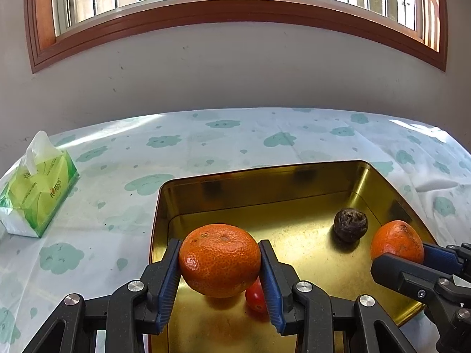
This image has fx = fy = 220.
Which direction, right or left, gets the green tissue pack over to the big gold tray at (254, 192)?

right

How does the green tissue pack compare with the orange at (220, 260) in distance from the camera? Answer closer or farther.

farther

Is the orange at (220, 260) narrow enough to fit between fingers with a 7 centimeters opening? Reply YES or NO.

YES

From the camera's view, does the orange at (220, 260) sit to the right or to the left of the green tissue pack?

right

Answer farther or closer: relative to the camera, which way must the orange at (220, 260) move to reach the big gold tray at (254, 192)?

farther

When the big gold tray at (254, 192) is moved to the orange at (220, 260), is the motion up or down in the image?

down

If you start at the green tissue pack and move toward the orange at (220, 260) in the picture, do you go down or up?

down

